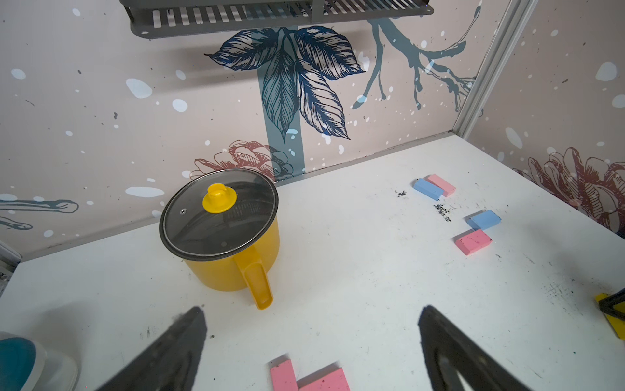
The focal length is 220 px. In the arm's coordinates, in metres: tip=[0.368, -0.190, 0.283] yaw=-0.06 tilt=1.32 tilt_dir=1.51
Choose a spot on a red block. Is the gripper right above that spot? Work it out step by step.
Red block: pixel (283, 373)
Where the gripper would land: below the image
Offset right in the image ≈ -0.036 m
Offset up in the image ≈ 0.029 m
Image right, in the arm's axes = (cos(yaw), sin(yaw)) = (cos(-0.06), sin(-0.06)) = (0.998, -0.060)
Image up, in the arm's axes = (-sin(yaw), cos(yaw)) = (0.060, 0.998)
Move = offset right × image right + offset up × image up = -0.036 × (0.998, -0.060) + 0.029 × (0.060, 0.998) = (-0.034, 0.031) m
Target = tip + move = (0.368, -0.190) + (-0.034, 0.031) = (0.334, -0.159) m
Length of the move = √((-0.034)² + 0.031²) = 0.046 m
Lined up (within 0.02 m)? 0.046 ≥ 0.02, so no
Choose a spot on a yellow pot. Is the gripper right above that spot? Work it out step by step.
Yellow pot: pixel (218, 227)
Where the gripper would land: below the image
Offset right in the image ≈ -0.129 m
Offset up in the image ≈ 0.160 m
Image right, in the arm's axes = (cos(yaw), sin(yaw)) = (cos(-0.06), sin(-0.06)) = (0.998, -0.060)
Image up, in the arm's axes = (-sin(yaw), cos(yaw)) = (0.060, 0.998)
Move = offset right × image right + offset up × image up = -0.129 × (0.998, -0.060) + 0.160 × (0.060, 0.998) = (-0.119, 0.167) m
Target = tip + move = (0.368, -0.190) + (-0.119, 0.167) = (0.249, -0.023) m
Length of the move = √((-0.119)² + 0.167²) = 0.205 m
Lined up (within 0.02 m)? 0.205 ≥ 0.02, so no
